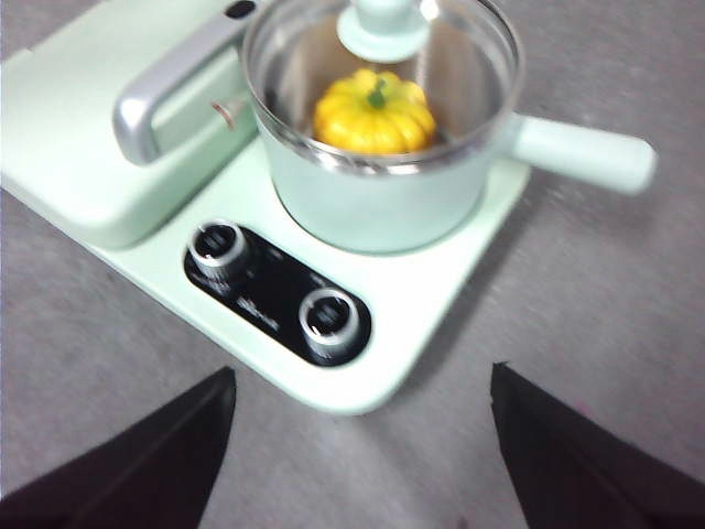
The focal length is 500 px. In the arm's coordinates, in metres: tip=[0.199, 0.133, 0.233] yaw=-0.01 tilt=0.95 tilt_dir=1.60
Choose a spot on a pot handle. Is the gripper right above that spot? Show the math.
Pot handle: at (618, 162)
Where the gripper would land: (379, 503)
Gap right in the picture ≈ 0.138 m
Gap up in the picture ≈ 0.158 m
Picture right, in the arm's axes = (cos(yaw), sin(yaw)) = (cos(-0.01), sin(-0.01)) = (1.000, -0.010)
Picture up, in the arm's axes = (-sin(yaw), cos(yaw)) = (0.010, 1.000)
Move = gap right * picture right + gap up * picture up = 0.138 * (1.000, -0.010) + 0.158 * (0.010, 1.000) = (0.140, 0.157) m
Target = tip + move = (0.199, 0.133) + (0.140, 0.157) = (0.339, 0.290) m
Length of the move = sqrt(0.140^2 + 0.157^2) = 0.210 m
Lined up (within 0.02 m)? 0.210 >= 0.02, so no
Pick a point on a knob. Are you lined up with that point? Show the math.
Knob: at (218, 248)
Where the gripper would land: (379, 503)
Gap right in the picture ≈ -0.094 m
Gap up in the picture ≈ 0.129 m
Picture right, in the arm's axes = (cos(yaw), sin(yaw)) = (cos(-0.01), sin(-0.01)) = (1.000, -0.010)
Picture up, in the arm's axes = (-sin(yaw), cos(yaw)) = (0.010, 1.000)
Move = gap right * picture right + gap up * picture up = -0.094 * (1.000, -0.010) + 0.129 * (0.010, 1.000) = (-0.093, 0.130) m
Target = tip + move = (0.199, 0.133) + (-0.093, 0.130) = (0.106, 0.263) m
Length of the move = sqrt((-0.093)^2 + 0.130^2) = 0.160 m
Lined up (within 0.02 m)? 0.160 >= 0.02, so no
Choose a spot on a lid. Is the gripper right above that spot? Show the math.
Lid: at (461, 43)
Where the gripper would land: (379, 503)
Gap right in the picture ≈ 0.057 m
Gap up in the picture ≈ 0.238 m
Picture right, in the arm's axes = (cos(yaw), sin(yaw)) = (cos(-0.01), sin(-0.01)) = (1.000, -0.010)
Picture up, in the arm's axes = (-sin(yaw), cos(yaw)) = (0.010, 1.000)
Move = gap right * picture right + gap up * picture up = 0.057 * (1.000, -0.010) + 0.238 * (0.010, 1.000) = (0.059, 0.237) m
Target = tip + move = (0.199, 0.133) + (0.059, 0.237) = (0.258, 0.370) m
Length of the move = sqrt(0.059^2 + 0.237^2) = 0.244 m
Lined up (within 0.02 m)? 0.244 >= 0.02, so no
